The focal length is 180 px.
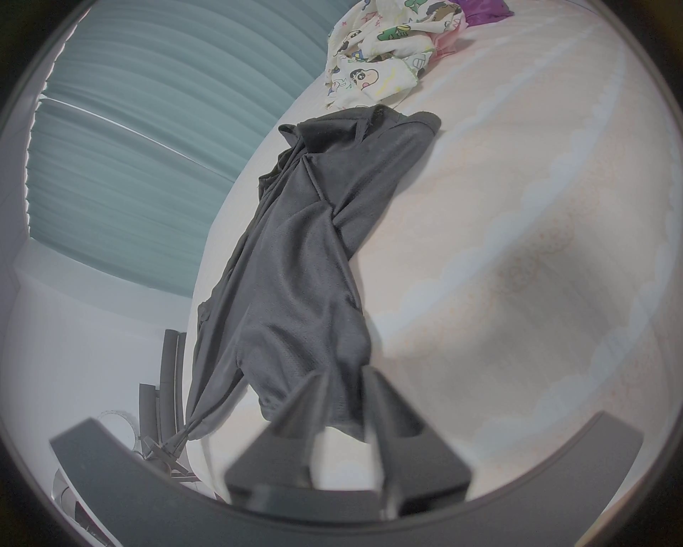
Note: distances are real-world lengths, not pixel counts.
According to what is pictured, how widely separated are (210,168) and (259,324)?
1589 mm

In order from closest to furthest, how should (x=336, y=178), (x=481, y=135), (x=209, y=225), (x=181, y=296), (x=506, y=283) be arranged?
(x=506, y=283) → (x=481, y=135) → (x=336, y=178) → (x=209, y=225) → (x=181, y=296)

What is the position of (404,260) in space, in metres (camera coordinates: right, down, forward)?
(0.038, -0.008, 0.106)

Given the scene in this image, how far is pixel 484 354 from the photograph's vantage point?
0.210 ft

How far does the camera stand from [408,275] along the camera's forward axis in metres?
0.102

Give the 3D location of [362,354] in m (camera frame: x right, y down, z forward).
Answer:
(0.014, 0.054, 0.116)

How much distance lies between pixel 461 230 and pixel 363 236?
0.211 feet

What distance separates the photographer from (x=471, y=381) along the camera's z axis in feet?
0.208

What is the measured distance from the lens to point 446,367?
73 millimetres

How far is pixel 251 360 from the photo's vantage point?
0.175 metres

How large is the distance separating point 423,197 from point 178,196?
1860 mm

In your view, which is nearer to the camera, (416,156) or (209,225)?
(416,156)

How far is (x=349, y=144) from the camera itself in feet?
0.561

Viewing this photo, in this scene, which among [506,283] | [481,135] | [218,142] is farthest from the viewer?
[218,142]

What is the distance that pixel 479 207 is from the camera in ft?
0.271

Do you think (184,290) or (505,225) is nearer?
(505,225)

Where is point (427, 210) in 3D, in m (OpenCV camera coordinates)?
(0.054, -0.039, 0.104)

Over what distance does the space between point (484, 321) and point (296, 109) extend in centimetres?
86.9

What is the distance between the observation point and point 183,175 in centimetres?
106.1

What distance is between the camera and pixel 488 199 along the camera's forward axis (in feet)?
0.261

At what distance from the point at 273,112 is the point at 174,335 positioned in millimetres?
2364

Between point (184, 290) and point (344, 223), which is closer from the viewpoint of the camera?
point (344, 223)
